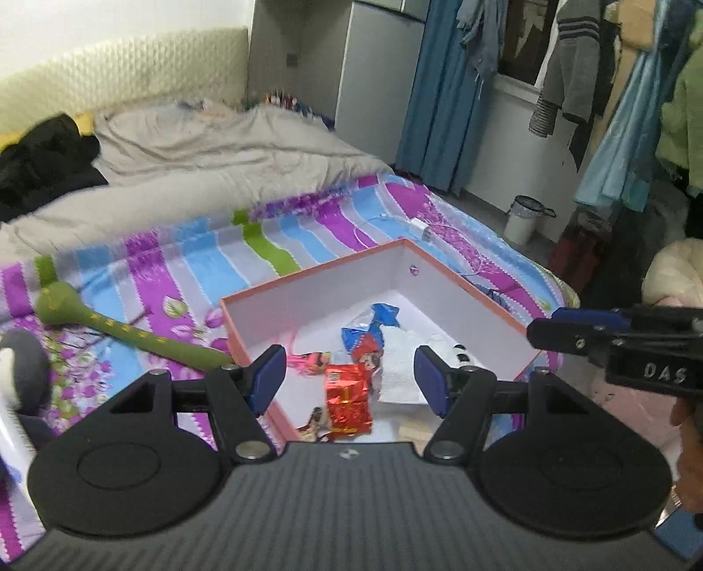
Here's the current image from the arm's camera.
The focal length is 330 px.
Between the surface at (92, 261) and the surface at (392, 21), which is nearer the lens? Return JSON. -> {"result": "surface at (92, 261)"}
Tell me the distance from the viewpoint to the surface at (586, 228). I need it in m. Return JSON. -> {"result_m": 1.39}
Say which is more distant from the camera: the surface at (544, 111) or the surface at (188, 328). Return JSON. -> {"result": "surface at (544, 111)"}
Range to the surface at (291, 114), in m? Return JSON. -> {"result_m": 1.24}
